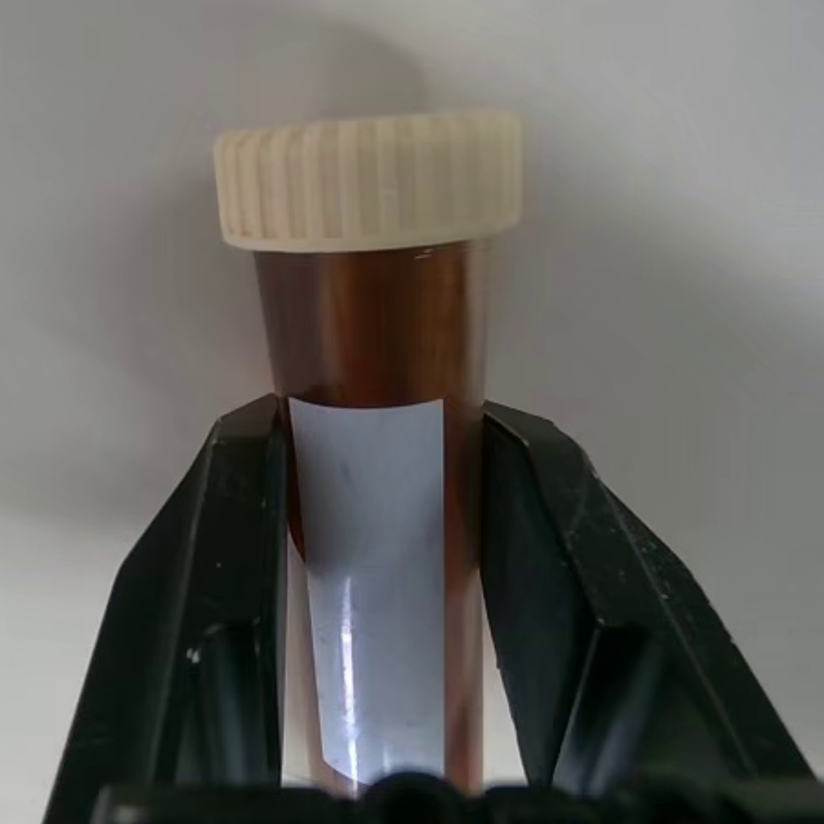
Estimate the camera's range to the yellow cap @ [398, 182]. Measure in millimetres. Approximately 72 millimetres.
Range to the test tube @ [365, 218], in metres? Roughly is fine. 0.07 metres.
